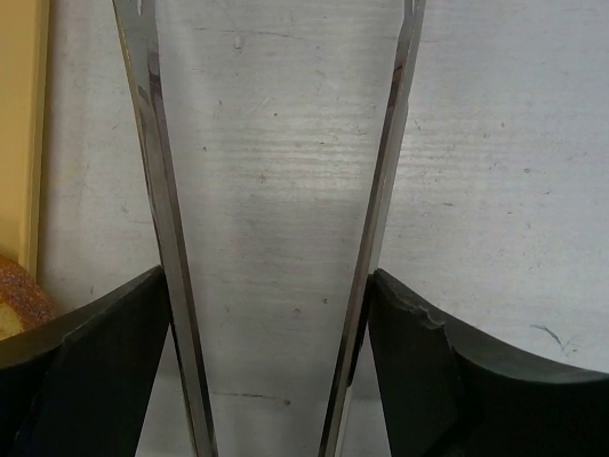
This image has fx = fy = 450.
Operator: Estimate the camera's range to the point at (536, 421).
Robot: 5.2 centimetres
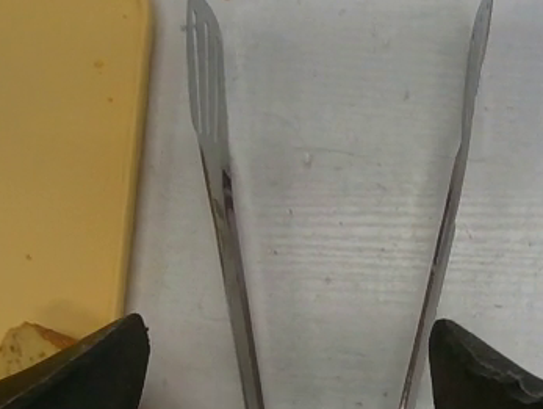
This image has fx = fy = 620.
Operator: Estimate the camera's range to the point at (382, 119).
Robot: 24.9 centimetres
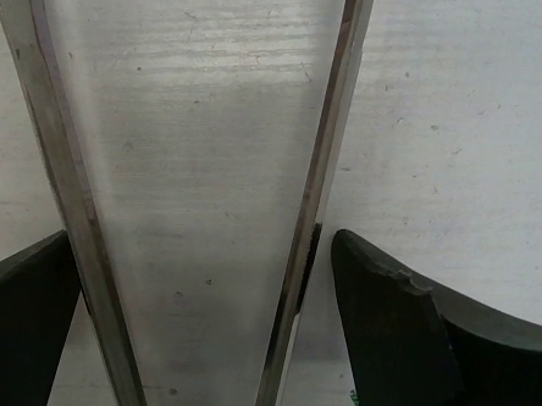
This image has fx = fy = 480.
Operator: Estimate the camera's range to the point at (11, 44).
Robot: 13.4 centimetres
